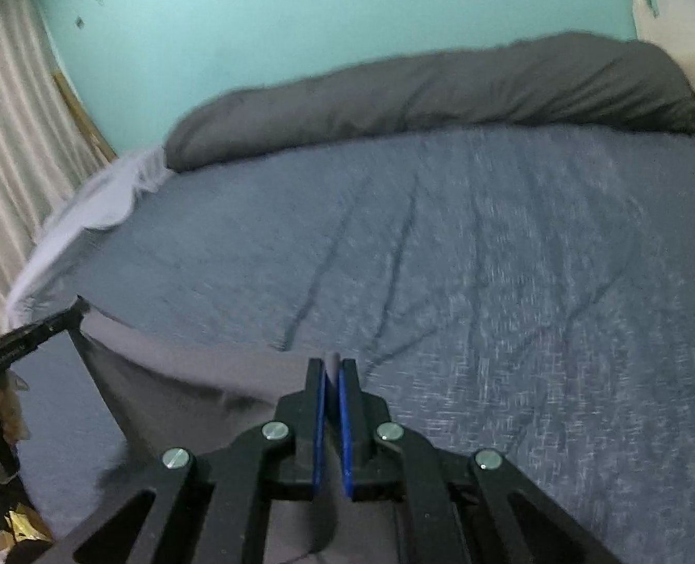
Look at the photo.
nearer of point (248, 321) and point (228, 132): point (248, 321)
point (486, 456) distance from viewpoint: 6.7 centimeters
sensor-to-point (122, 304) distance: 58.2 centimeters
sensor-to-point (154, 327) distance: 49.2 centimeters
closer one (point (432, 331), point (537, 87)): point (432, 331)
